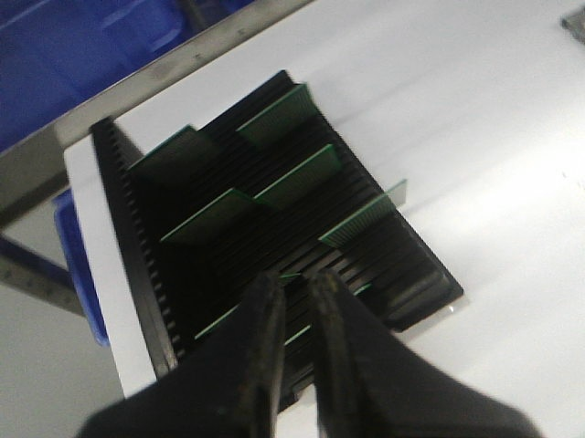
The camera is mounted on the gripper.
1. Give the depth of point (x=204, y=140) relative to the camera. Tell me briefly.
By my estimate, point (x=204, y=140) is 376 millimeters from the camera.
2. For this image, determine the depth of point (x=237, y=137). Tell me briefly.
The depth of point (x=237, y=137) is 413 millimeters.
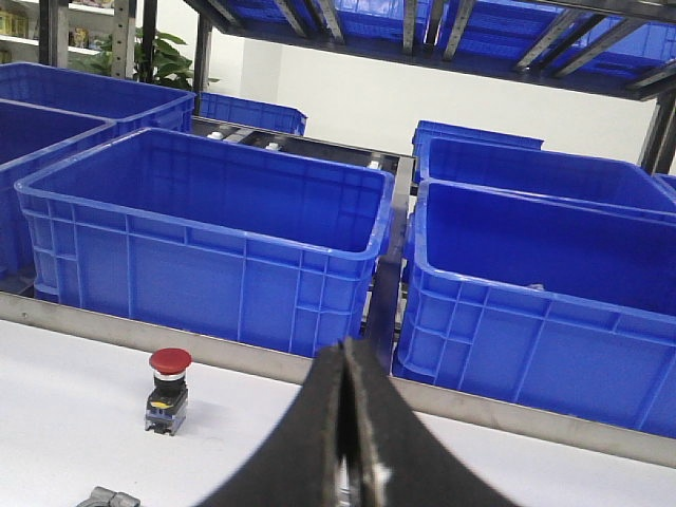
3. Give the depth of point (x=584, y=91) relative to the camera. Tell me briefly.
By my estimate, point (x=584, y=91) is 2174 millimeters from the camera.
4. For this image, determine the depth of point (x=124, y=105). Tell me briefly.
The depth of point (x=124, y=105) is 1181 millimeters.
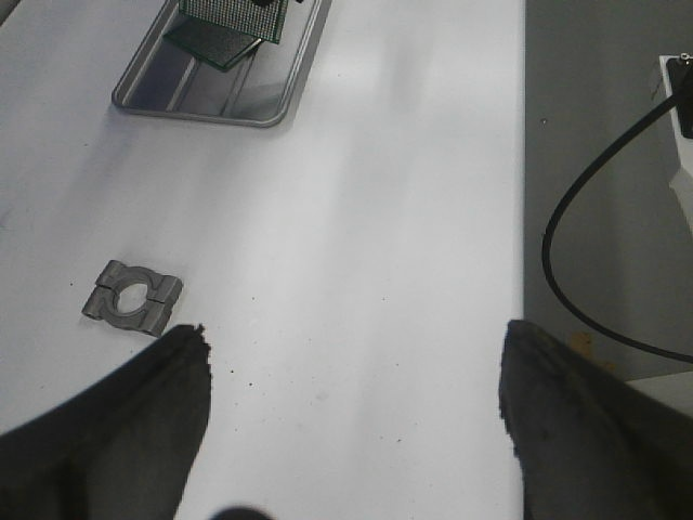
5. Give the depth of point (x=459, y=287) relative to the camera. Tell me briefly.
By my estimate, point (x=459, y=287) is 334 millimeters from the camera.
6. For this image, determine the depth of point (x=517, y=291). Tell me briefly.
The depth of point (x=517, y=291) is 331 millimeters.
